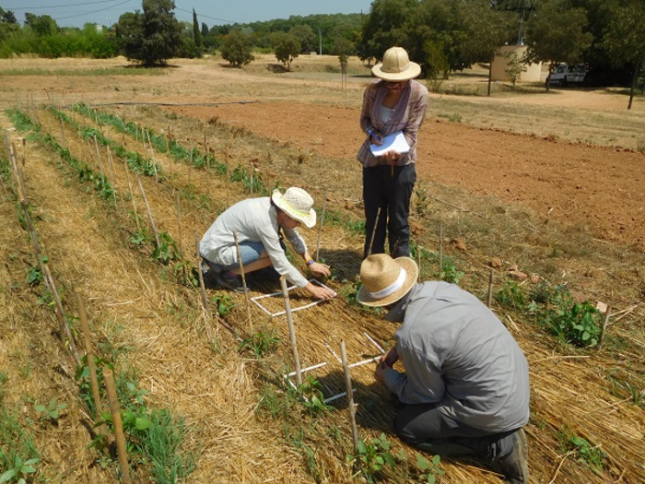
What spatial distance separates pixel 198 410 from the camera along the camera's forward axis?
2873 millimetres

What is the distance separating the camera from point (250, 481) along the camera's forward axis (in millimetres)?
2436

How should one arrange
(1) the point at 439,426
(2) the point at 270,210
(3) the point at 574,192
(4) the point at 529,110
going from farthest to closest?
(4) the point at 529,110
(3) the point at 574,192
(2) the point at 270,210
(1) the point at 439,426

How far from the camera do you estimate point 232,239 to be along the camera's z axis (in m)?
3.82

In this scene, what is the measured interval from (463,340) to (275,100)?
18.5 m

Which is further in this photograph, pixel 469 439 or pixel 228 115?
pixel 228 115

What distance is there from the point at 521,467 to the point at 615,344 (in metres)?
1.51

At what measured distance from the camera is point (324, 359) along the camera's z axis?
3.29 metres

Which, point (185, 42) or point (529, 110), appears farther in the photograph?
point (185, 42)

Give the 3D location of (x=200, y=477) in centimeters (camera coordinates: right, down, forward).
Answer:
(-60, 115, 244)

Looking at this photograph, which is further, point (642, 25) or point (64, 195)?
point (642, 25)

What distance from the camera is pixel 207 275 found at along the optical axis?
4176 mm

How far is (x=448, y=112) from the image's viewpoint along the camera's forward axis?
1669cm

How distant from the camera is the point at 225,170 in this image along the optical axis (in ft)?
24.2

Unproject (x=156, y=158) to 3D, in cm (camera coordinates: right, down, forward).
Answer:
(-275, -139, 826)

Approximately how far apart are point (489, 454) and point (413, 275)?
0.93 m

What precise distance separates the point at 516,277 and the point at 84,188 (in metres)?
5.27

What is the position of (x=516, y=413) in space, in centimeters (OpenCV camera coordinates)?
(90, 79, 231)

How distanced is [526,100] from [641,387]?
23207 mm

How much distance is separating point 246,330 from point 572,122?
1543 cm

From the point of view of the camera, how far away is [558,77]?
31641 millimetres

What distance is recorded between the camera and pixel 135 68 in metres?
37.4

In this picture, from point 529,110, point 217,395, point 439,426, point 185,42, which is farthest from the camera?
point 185,42
